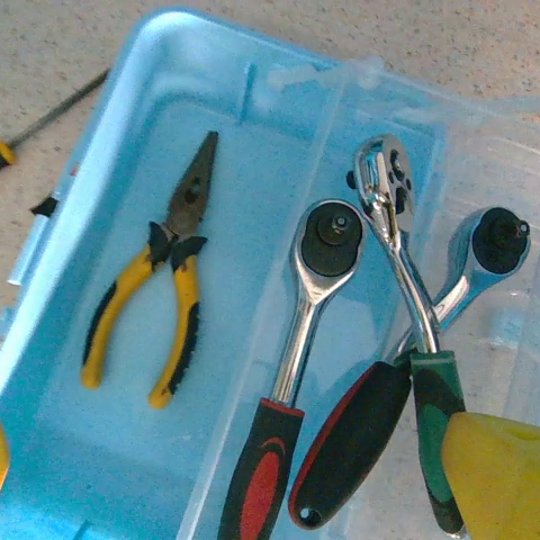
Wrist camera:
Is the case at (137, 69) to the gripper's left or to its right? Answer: left
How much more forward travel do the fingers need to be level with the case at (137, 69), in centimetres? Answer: 16.4
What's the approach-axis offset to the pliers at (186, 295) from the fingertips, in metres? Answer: 0.145
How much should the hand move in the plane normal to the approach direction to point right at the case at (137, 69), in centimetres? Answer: left 4.1 and up 6.8
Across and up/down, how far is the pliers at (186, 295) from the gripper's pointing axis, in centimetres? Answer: left 1.9 and down 4.6
